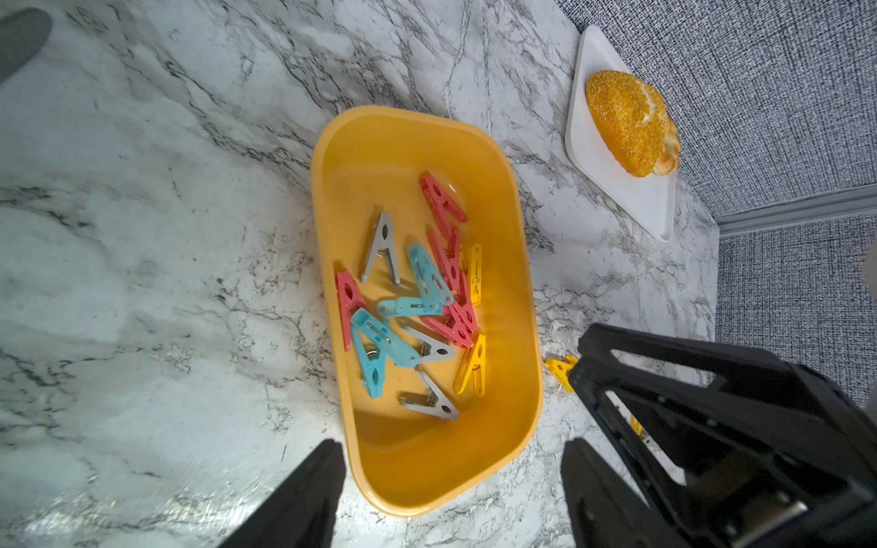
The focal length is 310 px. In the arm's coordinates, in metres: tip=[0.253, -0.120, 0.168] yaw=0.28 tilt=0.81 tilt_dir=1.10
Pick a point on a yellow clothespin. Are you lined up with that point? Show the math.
Yellow clothespin: at (473, 368)
Spot straight below the gripper: (351, 390)
Offset right in the image ~ 0.135 m
Offset up in the image ~ -0.011 m, after correcting for the viewing angle (in raw pixels, the point is above the landing spot)
Image right, in the arm's axes = (cos(yaw), sin(yaw)) = (cos(0.28), sin(0.28)) = (0.961, 0.276)
Image up, in the arm's axes = (-sin(yaw), cos(yaw)) = (-0.276, 0.961)
Move = offset right * image right + offset up * image up = 0.135 * (0.961, 0.276) + (-0.011) * (-0.276, 0.961) = (0.133, 0.027) m
Target = tip + move = (0.253, -0.120) + (0.133, 0.027) = (0.386, -0.093) m
Distance to move = sqrt(0.133**2 + 0.027**2) = 0.136 m
Lined up (within 0.02 m)? 0.136 >= 0.02, so no
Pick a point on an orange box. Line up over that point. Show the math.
Orange box: at (421, 457)
Spot straight below the gripper: (351, 390)
Offset right in the image ~ 0.069 m
Offset up in the image ~ -0.065 m
Image right, in the arm's axes = (cos(yaw), sin(yaw)) = (cos(0.28), sin(0.28)) = (0.961, 0.276)
Image up, in the arm's axes = (-sin(yaw), cos(yaw)) = (-0.276, 0.961)
Move = offset right * image right + offset up * image up = 0.069 * (0.961, 0.276) + (-0.065) * (-0.276, 0.961) = (0.084, -0.043) m
Target = tip + move = (0.253, -0.120) + (0.084, -0.043) = (0.337, -0.163) m
Distance to move = sqrt(0.084**2 + (-0.043)**2) = 0.094 m
Lined up already (within 0.02 m)? 0.094 >= 0.02, so no
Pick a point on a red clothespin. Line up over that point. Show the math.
Red clothespin: at (440, 200)
Spot straight below the gripper: (351, 390)
Offset right in the image ~ 0.093 m
Offset up in the image ~ 0.131 m
Image right, in the arm's axes = (cos(yaw), sin(yaw)) = (cos(0.28), sin(0.28)) = (0.961, 0.276)
Image up, in the arm's axes = (-sin(yaw), cos(yaw)) = (-0.276, 0.961)
Move = offset right * image right + offset up * image up = 0.093 * (0.961, 0.276) + 0.131 * (-0.276, 0.961) = (0.053, 0.152) m
Target = tip + move = (0.253, -0.120) + (0.053, 0.152) = (0.306, 0.032) m
Distance to move = sqrt(0.053**2 + 0.152**2) = 0.161 m
Lined up already (within 0.02 m)? 0.161 >= 0.02, so no
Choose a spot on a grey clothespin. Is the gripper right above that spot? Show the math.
Grey clothespin: at (382, 248)
Spot straight below the gripper: (351, 390)
Offset right in the image ~ 0.041 m
Offset up in the image ~ 0.087 m
Image right, in the arm's axes = (cos(yaw), sin(yaw)) = (cos(0.28), sin(0.28)) = (0.961, 0.276)
Image up, in the arm's axes = (-sin(yaw), cos(yaw)) = (-0.276, 0.961)
Move = offset right * image right + offset up * image up = 0.041 * (0.961, 0.276) + 0.087 * (-0.276, 0.961) = (0.015, 0.095) m
Target = tip + move = (0.253, -0.120) + (0.015, 0.095) = (0.268, -0.025) m
Distance to move = sqrt(0.015**2 + 0.095**2) = 0.096 m
Lined up (within 0.02 m)? 0.096 >= 0.02, so no
